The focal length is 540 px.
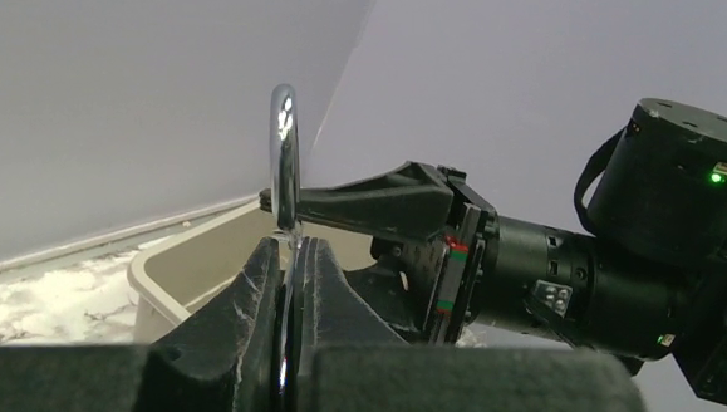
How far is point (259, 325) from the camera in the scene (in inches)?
3.38

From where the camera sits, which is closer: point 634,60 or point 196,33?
point 196,33

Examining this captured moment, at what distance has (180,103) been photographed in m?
0.673

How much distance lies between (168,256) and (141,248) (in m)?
0.222

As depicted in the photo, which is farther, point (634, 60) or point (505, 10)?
point (505, 10)

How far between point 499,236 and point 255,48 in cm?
56.3

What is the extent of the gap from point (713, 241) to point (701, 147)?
0.148ft

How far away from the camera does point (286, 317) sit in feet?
0.303

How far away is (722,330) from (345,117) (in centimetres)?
74.6

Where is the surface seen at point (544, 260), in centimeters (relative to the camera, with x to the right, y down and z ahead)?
(8.2, 2.5, 25.7)

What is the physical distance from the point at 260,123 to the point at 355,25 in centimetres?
22.5

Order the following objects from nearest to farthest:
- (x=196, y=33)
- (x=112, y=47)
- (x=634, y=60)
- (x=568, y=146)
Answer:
(x=112, y=47)
(x=196, y=33)
(x=634, y=60)
(x=568, y=146)

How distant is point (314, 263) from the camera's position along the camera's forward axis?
0.121 meters

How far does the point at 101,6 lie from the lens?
0.512 m

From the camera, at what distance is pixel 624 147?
0.249 m

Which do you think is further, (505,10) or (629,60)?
(505,10)

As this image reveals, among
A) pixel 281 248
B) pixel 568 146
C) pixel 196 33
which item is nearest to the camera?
pixel 281 248

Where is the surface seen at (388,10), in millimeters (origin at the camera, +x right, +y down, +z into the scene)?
(38, -310, 853)

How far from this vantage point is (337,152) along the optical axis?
0.971 m

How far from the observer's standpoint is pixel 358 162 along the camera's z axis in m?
0.949

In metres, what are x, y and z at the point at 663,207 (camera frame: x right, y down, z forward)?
(0.127, 0.001, 0.241)

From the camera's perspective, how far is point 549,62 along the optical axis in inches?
29.05

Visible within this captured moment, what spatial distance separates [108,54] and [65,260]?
25.7cm
